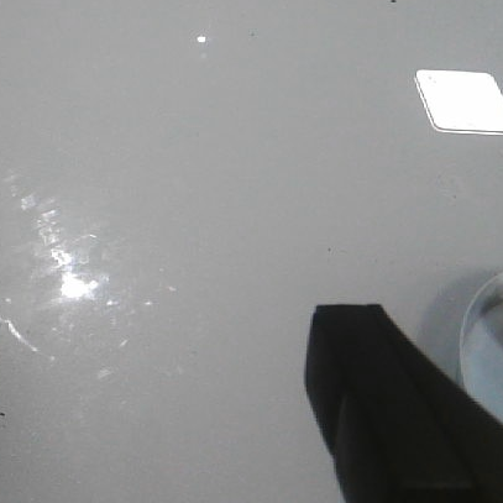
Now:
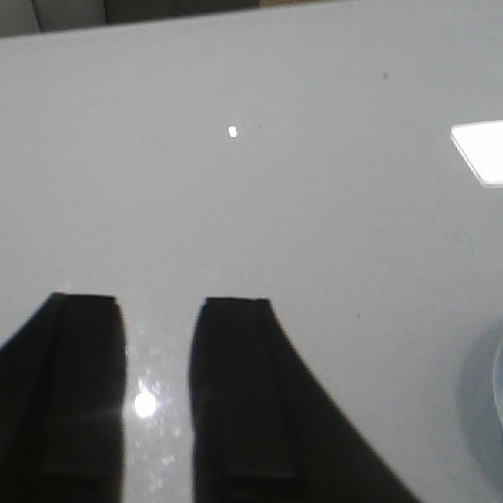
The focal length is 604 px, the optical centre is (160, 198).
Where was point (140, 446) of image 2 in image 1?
[82, 367]
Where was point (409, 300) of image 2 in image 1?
[381, 241]
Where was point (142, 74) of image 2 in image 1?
out of view
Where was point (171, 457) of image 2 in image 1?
[114, 382]
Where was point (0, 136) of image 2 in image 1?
out of view
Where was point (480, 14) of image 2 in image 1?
out of view
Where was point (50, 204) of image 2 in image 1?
[1, 89]
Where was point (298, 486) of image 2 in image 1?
on the gripper
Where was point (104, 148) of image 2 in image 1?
[69, 34]
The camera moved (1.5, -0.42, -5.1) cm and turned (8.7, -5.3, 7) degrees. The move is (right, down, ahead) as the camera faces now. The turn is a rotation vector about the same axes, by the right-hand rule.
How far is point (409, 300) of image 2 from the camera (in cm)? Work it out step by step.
Same point in image 1: (381, 241)
Lens distortion: small
With the camera's turn undone = (381, 241) rotated by (-8.7, 5.3, -7) degrees = (462, 306)
Disparity in x = 462 - 409 = 53 px
Pixels from centre = 462 - 160 = 302 px
Depth = (focal length * move right - pixels from centre * move ahead) / disparity = (604 * 1.5 - 302 * (-5.1)) / 53 = (906 - (-1540.2)) / 53 = 2446.2 / 53 = 46.2 cm
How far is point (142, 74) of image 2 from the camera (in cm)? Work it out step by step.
Same point in image 1: out of view, so can't triangulate
Estimated depth ~ 71.9 cm
